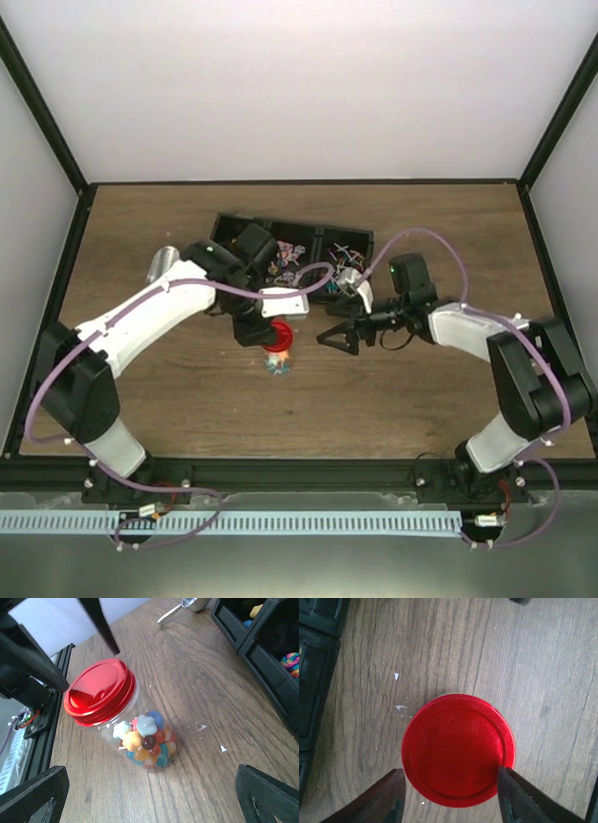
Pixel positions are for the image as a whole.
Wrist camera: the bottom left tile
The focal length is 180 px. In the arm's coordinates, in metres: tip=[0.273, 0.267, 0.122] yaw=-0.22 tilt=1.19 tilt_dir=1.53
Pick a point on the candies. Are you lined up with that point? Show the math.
Candies: at (144, 741)
Where the gripper would land if it went straight down: (198, 817)
Gap right in the picture ≈ -0.028 m
Gap up in the picture ≈ 0.054 m
Picture right, in the arm's axes = (cos(yaw), sin(yaw)) = (cos(-0.22), sin(-0.22)) = (0.976, -0.218)
Picture up, in the arm's axes = (-sin(yaw), cos(yaw)) = (0.218, 0.976)
Move = gap right × picture right + gap up × picture up = -0.028 × (0.976, -0.218) + 0.054 × (0.218, 0.976) = (-0.016, 0.059) m
Goal = tip + move = (0.273, 0.267) + (-0.016, 0.059) = (0.257, 0.326) m
Distance to move = √((-0.016)² + 0.059²) = 0.061 m
Lined up (within 0.02 m)? 0.061 ≥ 0.02, so no
